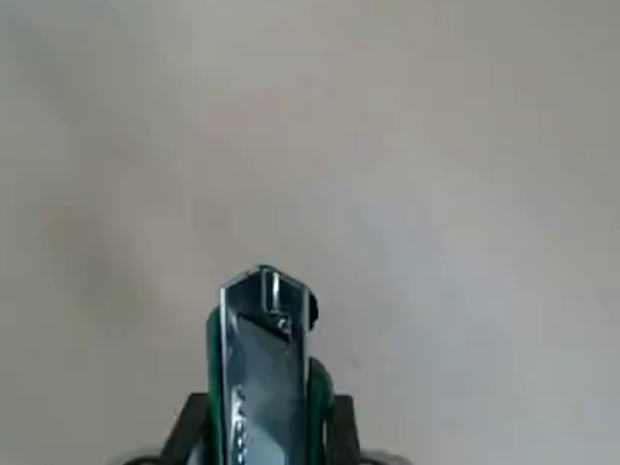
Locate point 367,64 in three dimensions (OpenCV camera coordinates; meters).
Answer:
(0.029, -0.084, 0.287)

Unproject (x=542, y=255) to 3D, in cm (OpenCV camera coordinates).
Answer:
(13.6, 1.4, 33.7)

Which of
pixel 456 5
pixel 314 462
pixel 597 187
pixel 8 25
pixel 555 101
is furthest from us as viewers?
pixel 597 187

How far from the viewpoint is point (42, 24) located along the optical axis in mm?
260

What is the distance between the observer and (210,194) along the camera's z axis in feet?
0.98

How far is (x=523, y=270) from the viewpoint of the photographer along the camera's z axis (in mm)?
339

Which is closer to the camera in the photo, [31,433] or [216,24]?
[216,24]

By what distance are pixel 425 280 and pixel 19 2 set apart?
249 mm

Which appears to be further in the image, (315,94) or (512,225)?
(512,225)

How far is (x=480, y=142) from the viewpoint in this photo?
309 millimetres

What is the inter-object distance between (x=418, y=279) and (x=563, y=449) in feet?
0.57

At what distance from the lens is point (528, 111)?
30.8cm

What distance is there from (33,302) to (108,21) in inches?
5.94

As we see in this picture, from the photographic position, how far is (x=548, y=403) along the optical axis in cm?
37.4

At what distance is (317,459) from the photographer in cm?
13.5

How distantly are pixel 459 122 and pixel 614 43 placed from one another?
0.09m

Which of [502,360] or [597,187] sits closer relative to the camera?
[597,187]

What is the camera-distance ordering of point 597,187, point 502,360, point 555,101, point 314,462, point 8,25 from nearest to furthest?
point 314,462
point 8,25
point 555,101
point 597,187
point 502,360

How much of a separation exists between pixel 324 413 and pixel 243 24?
0.20 meters

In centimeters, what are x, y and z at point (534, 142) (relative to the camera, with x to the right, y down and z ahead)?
(12.2, -4.9, 31.4)

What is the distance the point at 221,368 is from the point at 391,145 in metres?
0.20

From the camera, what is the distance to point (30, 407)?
323mm

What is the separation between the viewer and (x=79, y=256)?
0.979 ft
